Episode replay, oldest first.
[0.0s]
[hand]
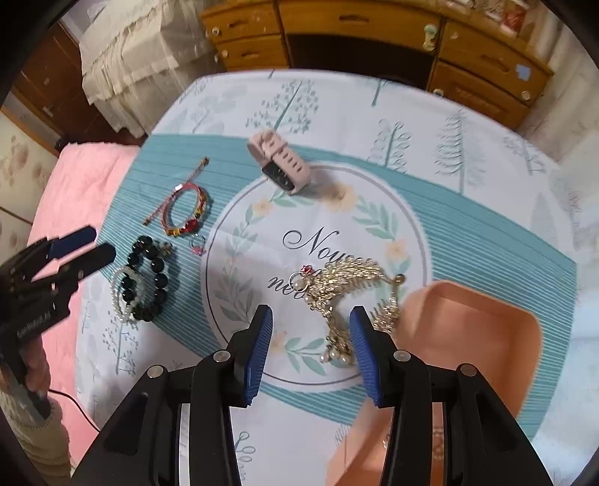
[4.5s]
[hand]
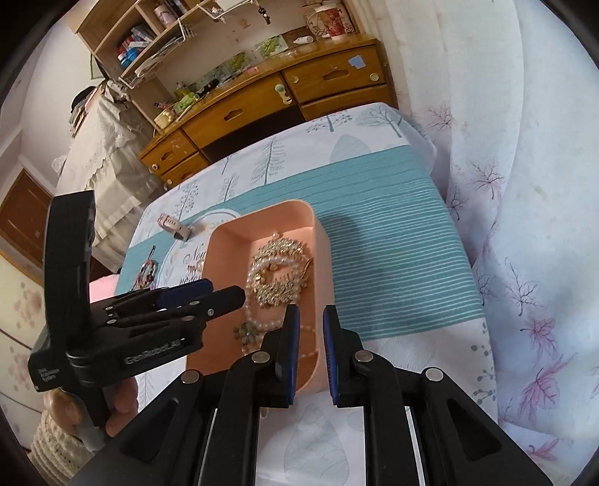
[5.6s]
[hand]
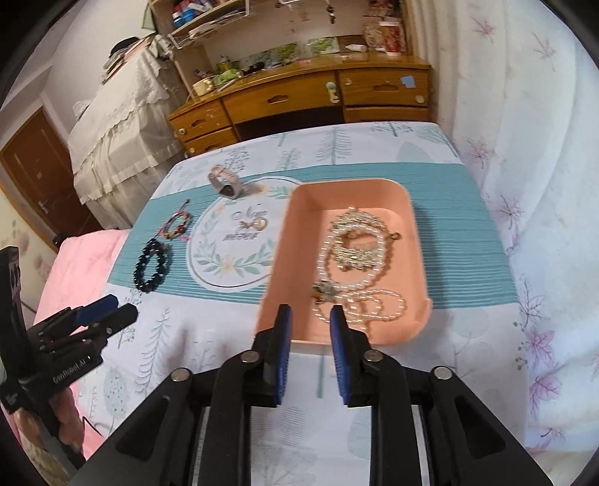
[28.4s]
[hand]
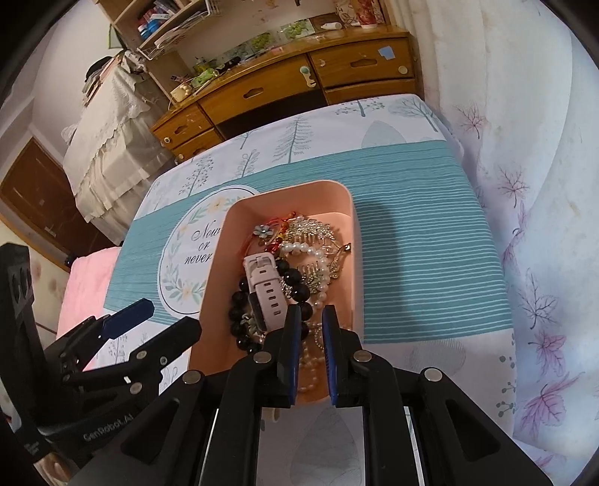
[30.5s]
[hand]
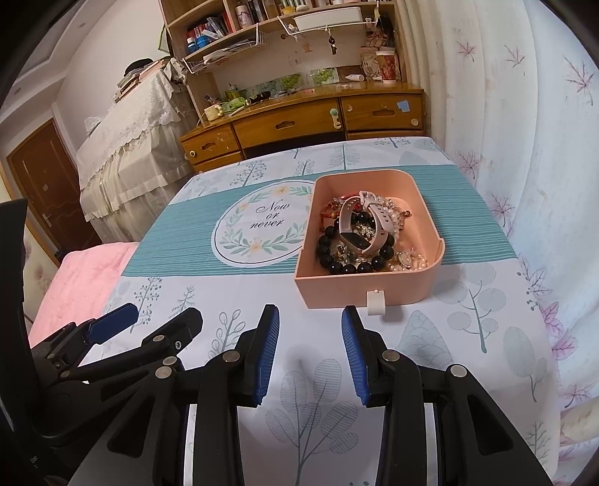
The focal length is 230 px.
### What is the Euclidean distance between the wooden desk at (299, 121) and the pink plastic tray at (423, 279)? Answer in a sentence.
I'd say 906 mm.

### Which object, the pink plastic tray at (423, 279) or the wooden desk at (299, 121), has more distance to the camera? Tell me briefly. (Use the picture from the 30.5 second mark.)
Looks like the wooden desk.

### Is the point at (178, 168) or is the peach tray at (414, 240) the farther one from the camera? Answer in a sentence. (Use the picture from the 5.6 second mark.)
The farther one is the point at (178, 168).

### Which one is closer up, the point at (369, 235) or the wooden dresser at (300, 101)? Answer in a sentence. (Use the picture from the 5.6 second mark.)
Pretty sure it's the point at (369, 235).

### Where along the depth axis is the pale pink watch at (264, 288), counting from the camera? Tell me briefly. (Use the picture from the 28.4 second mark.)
Close to 146 mm.

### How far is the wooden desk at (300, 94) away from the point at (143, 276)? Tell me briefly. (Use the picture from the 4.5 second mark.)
Just about 752 mm.

